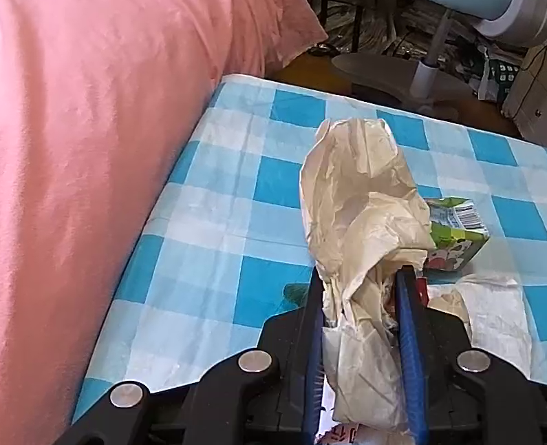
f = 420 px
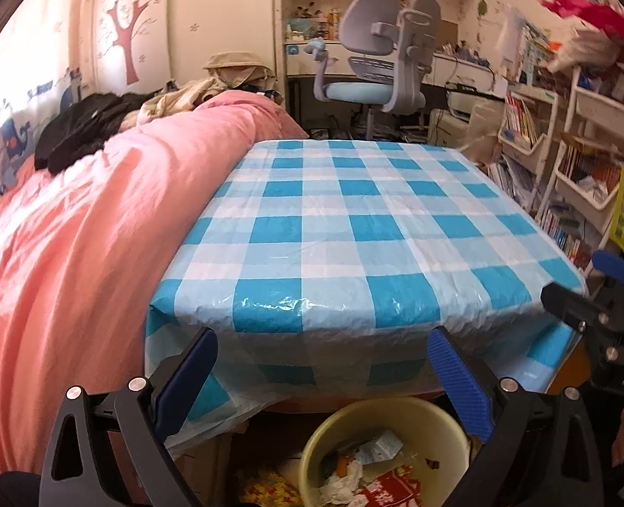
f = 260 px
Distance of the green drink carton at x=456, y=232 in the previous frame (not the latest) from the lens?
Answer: 283 millimetres
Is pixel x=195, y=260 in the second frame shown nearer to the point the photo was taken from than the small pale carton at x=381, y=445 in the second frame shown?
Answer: Yes
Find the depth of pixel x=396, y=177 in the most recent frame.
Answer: 418 millimetres
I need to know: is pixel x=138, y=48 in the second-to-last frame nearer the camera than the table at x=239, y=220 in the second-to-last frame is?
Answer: No
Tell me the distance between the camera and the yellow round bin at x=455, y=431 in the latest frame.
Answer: 249 millimetres
